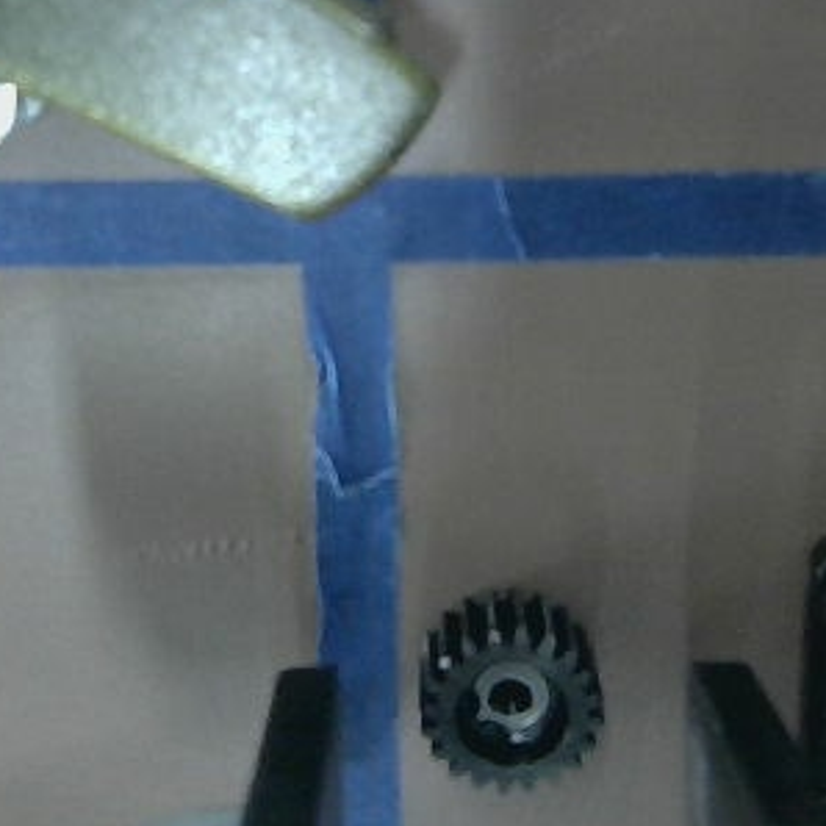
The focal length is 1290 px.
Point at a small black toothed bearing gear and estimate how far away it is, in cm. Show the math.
Pixel: (505, 677)
Edge pixels: (497, 594), (521, 784)
Size in pixels = √((521 − 497)² + (784 − 594)²) = 192 px
Actual size ≈ 2.3 cm
Depth = focal length × actual size ÷ size in pixels = 1290 × 2.3 ÷ 192 = 15.5 cm
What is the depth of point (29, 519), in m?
0.156
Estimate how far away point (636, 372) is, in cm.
15.0
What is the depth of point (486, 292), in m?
0.148
